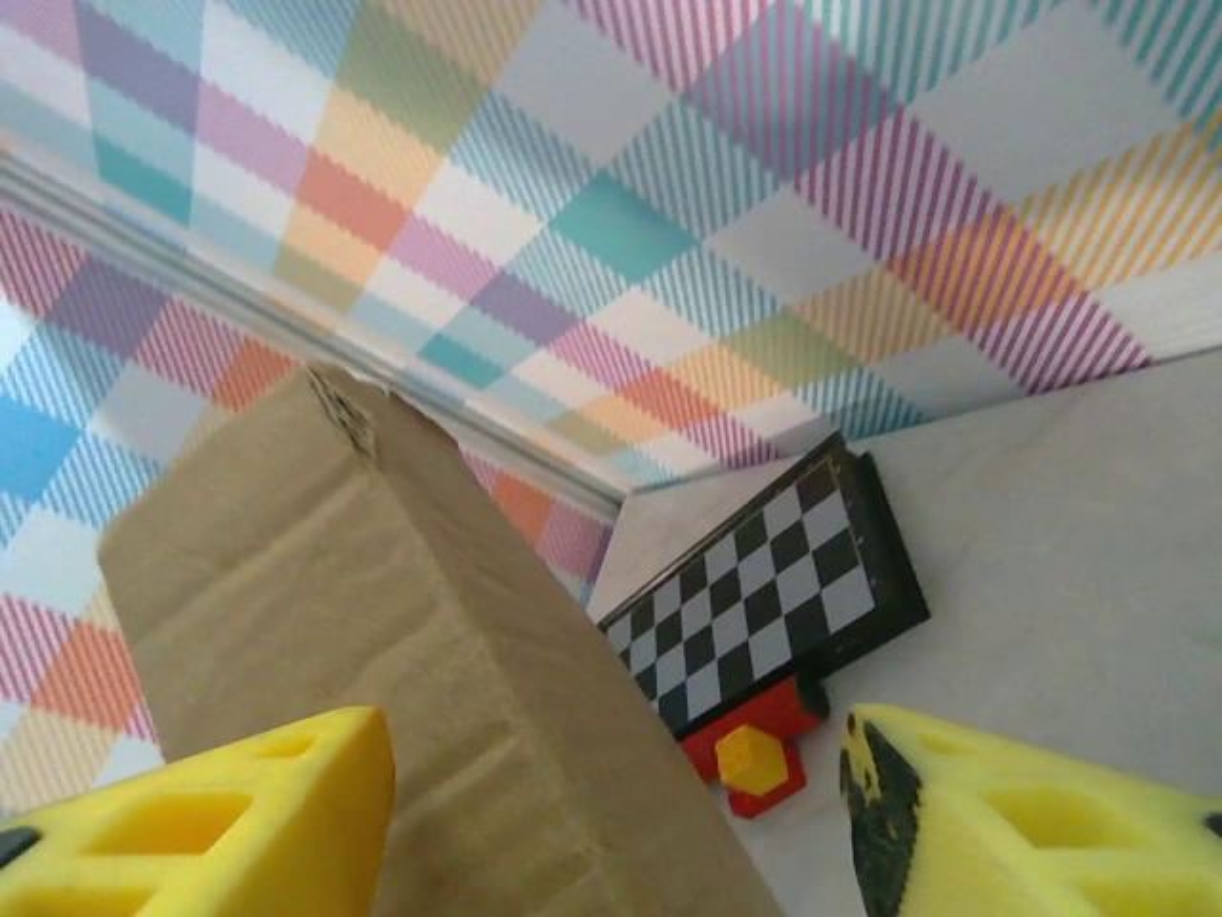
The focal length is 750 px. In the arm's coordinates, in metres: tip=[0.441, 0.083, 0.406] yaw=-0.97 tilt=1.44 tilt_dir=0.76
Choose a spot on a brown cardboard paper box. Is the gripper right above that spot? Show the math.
Brown cardboard paper box: at (325, 562)
Spot straight below the gripper: right of the picture
Error right in the picture ≈ -0.020 m
Error up in the picture ≈ 0.024 m
Picture right, in the arm's axes = (cos(yaw), sin(yaw)) = (cos(-0.97), sin(-0.97)) = (0.565, -0.825)
Picture up, in the arm's axes = (-sin(yaw), cos(yaw)) = (0.825, 0.565)
Move = error right · picture right + error up · picture up = -0.020 · (0.565, -0.825) + 0.024 · (0.825, 0.565) = (0.008, 0.030) m
New position = tip + move = (0.441, 0.083) + (0.008, 0.030) = (0.449, 0.113) m
Distance to move = √(0.008² + 0.030²) = 0.031 m
Lined up (within 0.02 m)? 0.031 ≥ 0.02, so no
